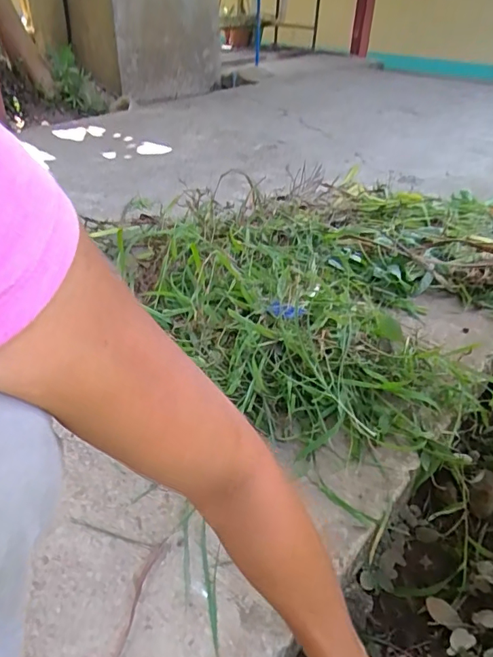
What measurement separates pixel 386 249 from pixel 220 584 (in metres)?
0.794

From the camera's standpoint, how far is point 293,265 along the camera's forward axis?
86.1 centimetres

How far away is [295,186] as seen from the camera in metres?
1.303

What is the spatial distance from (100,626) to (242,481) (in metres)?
0.292

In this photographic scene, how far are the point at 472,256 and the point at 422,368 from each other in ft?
1.255

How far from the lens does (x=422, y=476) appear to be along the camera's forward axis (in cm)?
64.8

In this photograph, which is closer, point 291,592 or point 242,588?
point 291,592

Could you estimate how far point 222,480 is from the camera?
0.293m

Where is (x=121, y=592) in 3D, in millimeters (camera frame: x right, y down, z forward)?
(-132, 279, 497)

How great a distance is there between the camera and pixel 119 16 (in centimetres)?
241.2

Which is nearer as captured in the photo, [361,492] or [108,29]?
[361,492]

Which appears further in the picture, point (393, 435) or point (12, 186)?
point (393, 435)

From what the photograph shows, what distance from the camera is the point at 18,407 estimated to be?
188mm

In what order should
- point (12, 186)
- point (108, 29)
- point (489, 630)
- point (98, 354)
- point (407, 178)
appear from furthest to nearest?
point (108, 29), point (407, 178), point (489, 630), point (98, 354), point (12, 186)

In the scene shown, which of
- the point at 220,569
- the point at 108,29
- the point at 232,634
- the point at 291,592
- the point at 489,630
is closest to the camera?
the point at 291,592

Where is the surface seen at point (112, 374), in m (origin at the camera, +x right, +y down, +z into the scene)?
(-0.063, 0.022, 0.222)

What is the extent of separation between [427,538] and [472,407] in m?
0.206

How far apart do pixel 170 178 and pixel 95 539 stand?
122.0 cm

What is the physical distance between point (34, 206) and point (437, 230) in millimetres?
1080

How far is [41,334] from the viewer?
0.183 m

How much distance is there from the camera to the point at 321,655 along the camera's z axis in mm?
350

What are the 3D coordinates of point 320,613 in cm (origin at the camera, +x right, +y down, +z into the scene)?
(5.4, 20.9, 34.4)

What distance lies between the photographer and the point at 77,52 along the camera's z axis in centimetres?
244.1
